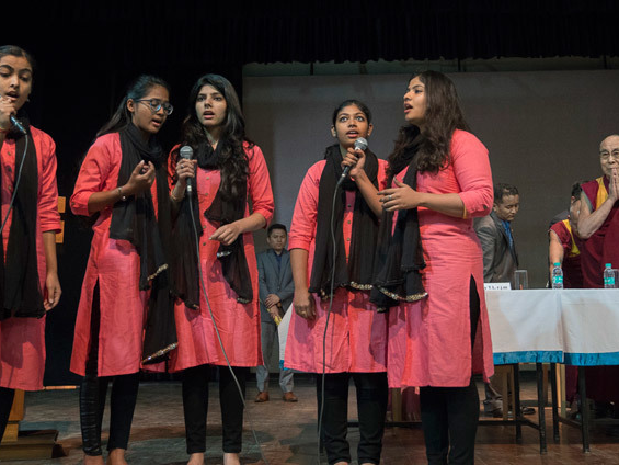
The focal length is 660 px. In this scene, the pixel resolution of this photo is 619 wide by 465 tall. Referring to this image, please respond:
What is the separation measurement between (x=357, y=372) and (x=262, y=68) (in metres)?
5.82

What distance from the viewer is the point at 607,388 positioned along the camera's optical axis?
3.42 m

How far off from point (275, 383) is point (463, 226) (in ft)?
18.2

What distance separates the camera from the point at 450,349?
6.36ft

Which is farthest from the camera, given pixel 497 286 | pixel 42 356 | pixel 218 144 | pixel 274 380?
pixel 274 380

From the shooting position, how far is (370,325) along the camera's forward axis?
7.59 ft

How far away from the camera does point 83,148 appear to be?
656 cm

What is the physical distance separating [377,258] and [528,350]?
3.69ft

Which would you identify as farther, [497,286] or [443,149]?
[497,286]

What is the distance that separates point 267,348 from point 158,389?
4.45 feet

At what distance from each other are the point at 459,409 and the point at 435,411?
9cm

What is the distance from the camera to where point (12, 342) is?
6.48ft

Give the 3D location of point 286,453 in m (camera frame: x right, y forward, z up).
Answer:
(-0.10, 2.98, -1.00)

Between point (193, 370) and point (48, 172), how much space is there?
87 cm

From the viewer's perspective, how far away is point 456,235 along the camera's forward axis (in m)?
2.02

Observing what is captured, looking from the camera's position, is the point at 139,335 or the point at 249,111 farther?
the point at 249,111

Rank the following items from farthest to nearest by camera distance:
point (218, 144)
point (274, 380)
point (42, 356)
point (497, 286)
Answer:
point (274, 380) > point (497, 286) > point (218, 144) > point (42, 356)

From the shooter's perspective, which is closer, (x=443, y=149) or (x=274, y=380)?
(x=443, y=149)

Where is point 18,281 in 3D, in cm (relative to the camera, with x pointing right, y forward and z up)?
(-85, 196, -14)

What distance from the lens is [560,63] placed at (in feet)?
24.5

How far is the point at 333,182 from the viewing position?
2477mm

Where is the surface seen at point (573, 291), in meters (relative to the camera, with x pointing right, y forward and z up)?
(1.21, 2.96, -0.27)

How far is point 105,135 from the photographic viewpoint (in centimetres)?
252
